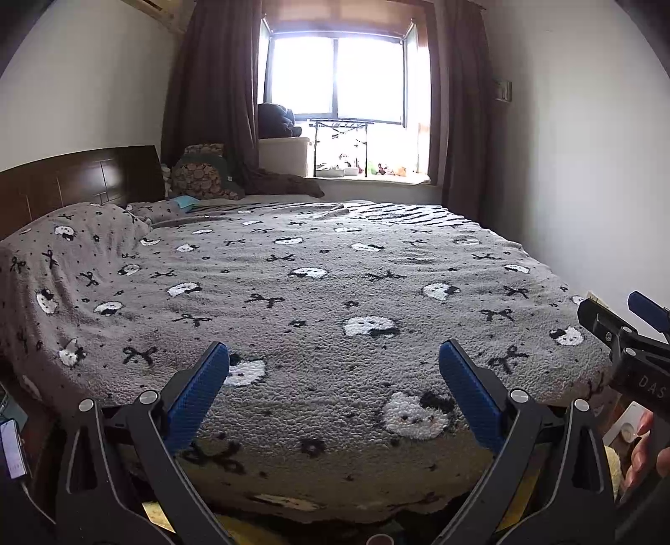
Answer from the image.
Depth comparison between point (x=258, y=245) and point (x=505, y=346): which is farther?
=> Point (x=258, y=245)
Could you check if point (x=186, y=77) is closer to the camera than 90 centimetres? (yes/no)
=> No
Where along the depth axis is point (x=233, y=341), counting from the camera in centimeters? Don't use digits.
=> Thirty-nine centimetres
Is the distance from the camera to point (x=470, y=345) greater than the distance to point (x=291, y=240)? (yes/no)
=> No
Find the real distance, not the image one, between point (x=418, y=416) and point (x=505, y=346). I need it in centimeters. Don't use digits.
=> Twenty-two centimetres
